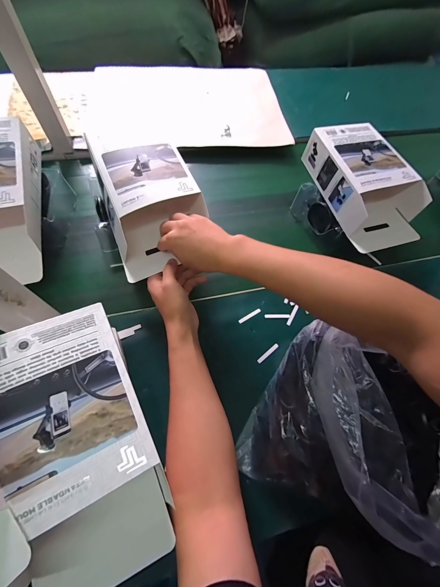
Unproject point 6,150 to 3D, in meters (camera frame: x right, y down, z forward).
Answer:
(-0.317, -0.212, 0.393)

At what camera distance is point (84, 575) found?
25.7 centimetres

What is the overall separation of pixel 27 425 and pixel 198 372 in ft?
0.63

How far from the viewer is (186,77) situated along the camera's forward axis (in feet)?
2.48

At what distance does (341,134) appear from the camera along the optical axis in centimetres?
50.6

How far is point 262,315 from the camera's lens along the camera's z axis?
0.47 meters

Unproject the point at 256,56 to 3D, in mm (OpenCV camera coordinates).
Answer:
(188, -1229, 1343)

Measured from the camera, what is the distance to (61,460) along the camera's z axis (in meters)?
0.23

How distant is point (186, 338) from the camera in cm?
37.6

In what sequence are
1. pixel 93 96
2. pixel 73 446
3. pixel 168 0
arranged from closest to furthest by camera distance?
pixel 73 446 < pixel 93 96 < pixel 168 0

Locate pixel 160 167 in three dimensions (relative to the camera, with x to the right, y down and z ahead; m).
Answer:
(-0.094, -0.200, 0.416)

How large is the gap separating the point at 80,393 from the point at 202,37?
157.8 centimetres

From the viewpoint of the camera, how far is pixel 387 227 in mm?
503

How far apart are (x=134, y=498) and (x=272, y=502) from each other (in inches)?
7.16

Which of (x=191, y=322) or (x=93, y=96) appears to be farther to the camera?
(x=93, y=96)

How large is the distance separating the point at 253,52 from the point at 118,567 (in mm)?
1863

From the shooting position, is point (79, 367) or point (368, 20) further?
point (368, 20)

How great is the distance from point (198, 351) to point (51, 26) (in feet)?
5.04

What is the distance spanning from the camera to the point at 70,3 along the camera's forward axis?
105.8cm

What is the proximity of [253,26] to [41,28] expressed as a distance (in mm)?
927

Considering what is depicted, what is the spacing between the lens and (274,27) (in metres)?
1.22

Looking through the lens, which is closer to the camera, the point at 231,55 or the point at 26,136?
the point at 26,136

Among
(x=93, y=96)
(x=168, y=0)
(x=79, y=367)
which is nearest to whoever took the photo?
(x=79, y=367)
